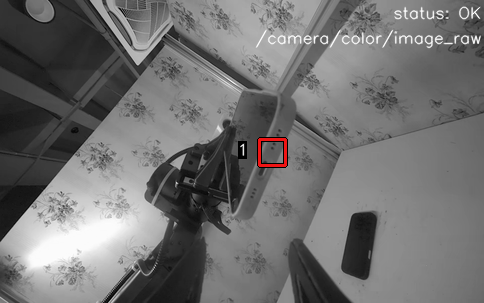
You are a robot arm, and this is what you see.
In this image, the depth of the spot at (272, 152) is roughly 9 cm.
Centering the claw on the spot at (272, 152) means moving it 2 cm right and 5 cm up.
